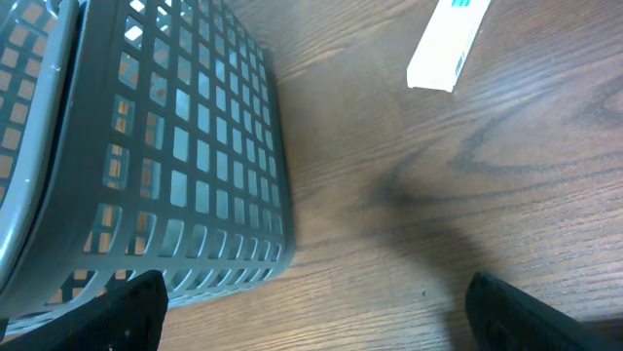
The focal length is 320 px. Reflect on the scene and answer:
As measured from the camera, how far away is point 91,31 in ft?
0.563

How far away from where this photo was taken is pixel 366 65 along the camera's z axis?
401 mm

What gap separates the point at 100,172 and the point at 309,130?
27.9cm

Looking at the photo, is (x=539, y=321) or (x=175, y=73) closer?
(x=539, y=321)

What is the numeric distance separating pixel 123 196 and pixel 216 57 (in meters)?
0.191

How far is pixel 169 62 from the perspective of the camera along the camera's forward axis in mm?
240

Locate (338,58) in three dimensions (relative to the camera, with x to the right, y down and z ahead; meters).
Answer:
(0.033, -0.157, 0.426)

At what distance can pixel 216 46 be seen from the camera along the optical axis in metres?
0.320

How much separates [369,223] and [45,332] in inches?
11.72

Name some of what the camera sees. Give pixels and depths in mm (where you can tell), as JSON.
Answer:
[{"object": "grey mesh basket", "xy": [165, 167]}, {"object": "white-and-green box", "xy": [448, 44], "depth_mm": 336}]

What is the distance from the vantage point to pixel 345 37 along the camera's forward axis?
43.1 centimetres

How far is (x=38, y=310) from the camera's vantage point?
0.141 m

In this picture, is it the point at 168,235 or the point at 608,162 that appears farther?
the point at 608,162

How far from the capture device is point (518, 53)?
0.315 meters

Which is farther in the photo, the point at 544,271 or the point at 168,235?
the point at 544,271

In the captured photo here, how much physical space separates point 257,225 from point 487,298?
230 mm

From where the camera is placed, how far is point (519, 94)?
303 millimetres

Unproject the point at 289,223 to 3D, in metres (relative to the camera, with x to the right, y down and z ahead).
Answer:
(-0.028, 0.056, 0.366)
